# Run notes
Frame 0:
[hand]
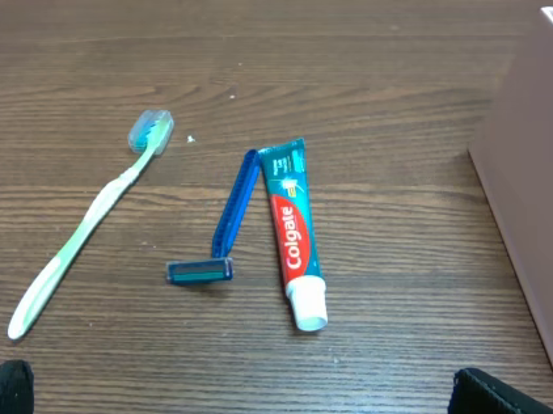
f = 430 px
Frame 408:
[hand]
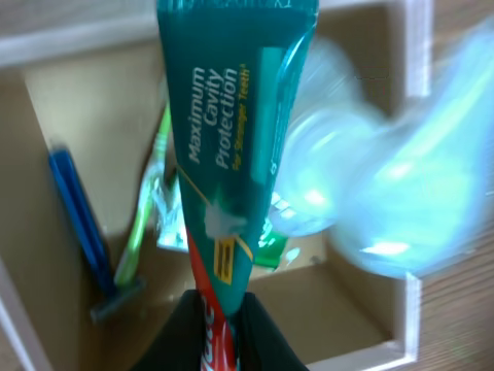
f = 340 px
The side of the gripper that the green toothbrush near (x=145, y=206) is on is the left.
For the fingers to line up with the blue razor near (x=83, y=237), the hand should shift 95 millimetres to the left.
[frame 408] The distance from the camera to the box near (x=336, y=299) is 243 millimetres.
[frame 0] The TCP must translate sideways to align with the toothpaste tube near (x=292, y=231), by 28 millimetres to the right.
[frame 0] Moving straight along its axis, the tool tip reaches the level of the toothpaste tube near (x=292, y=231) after 153 millimetres.
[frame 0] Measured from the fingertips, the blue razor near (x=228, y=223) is 176 millimetres away.
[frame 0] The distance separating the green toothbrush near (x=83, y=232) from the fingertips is 203 millimetres.
